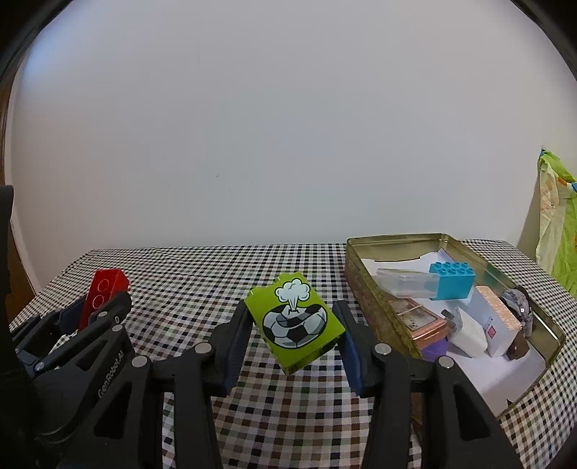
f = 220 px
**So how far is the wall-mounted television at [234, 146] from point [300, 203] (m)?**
The camera can't see the wall-mounted television from here.

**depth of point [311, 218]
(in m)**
0.476 m

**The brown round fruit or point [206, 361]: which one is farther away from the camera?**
There isn't a brown round fruit in this view.

